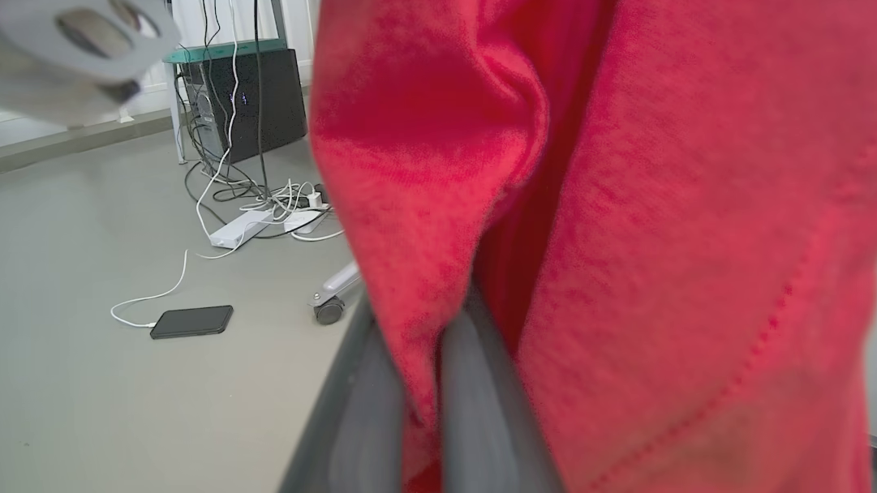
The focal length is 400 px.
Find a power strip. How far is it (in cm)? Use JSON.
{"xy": [243, 229], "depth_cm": 124.1}
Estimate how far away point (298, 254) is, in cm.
114.6
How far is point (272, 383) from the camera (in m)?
0.746
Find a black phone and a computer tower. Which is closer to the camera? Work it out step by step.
Black phone: at (190, 320), depth ~ 91.0 cm
Computer tower: at (251, 104), depth ~ 184.1 cm
Compare the depths: 91.0 < 184.1
Answer: black phone
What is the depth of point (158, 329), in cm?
89.1
